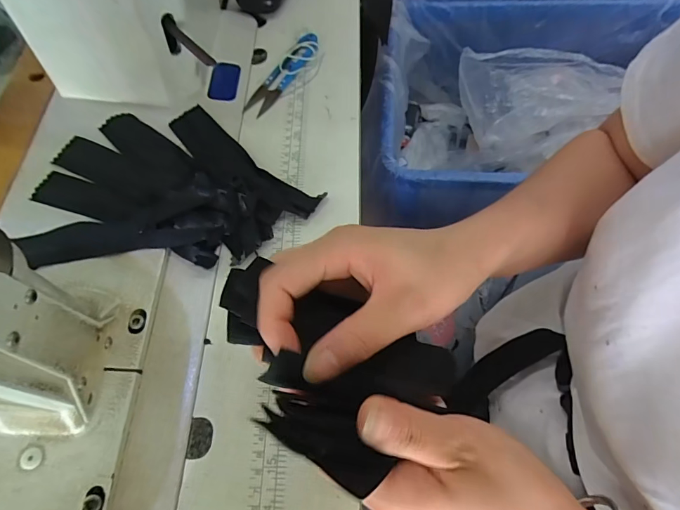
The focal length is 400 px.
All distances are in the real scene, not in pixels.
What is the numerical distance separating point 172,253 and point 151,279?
0.091 feet

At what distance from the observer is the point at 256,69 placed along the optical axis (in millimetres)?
427

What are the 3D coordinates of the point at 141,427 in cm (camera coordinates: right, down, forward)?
(-13.3, 11.5, 27.0)

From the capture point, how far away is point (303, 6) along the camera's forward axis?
46.6 centimetres

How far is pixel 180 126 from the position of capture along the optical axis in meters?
0.38

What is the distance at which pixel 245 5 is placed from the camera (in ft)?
1.53

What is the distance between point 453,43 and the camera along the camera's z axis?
0.81 meters

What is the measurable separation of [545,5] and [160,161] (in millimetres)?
785

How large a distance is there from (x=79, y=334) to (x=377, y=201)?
451 millimetres

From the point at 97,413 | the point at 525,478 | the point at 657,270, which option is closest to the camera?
the point at 525,478

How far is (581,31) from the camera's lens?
769mm

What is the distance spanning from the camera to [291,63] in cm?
41.8

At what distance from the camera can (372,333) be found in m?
0.19

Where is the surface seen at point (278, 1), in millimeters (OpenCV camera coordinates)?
(-70, -289, 461)

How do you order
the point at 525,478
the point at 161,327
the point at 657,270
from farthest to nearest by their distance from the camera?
the point at 161,327, the point at 657,270, the point at 525,478

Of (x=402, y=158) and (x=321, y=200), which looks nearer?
(x=321, y=200)

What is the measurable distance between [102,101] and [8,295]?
0.28 m

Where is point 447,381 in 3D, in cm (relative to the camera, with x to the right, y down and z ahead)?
(5.8, 6.8, 21.9)

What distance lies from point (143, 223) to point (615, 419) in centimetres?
34.6

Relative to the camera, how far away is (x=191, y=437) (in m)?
0.27

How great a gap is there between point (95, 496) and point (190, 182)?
0.22 m

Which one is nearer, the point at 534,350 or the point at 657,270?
the point at 657,270

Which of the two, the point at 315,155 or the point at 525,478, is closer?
the point at 525,478
